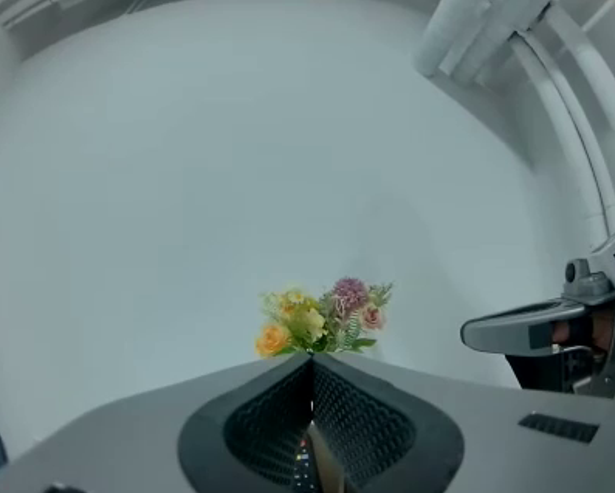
the surface at [408, 36] vs the surface at [501, 361] depth delta (cm): 26
measured distance the surface at [501, 361] to the surface at [422, 245] (cm): 51
the surface at [440, 309] range from camera (cm): 63
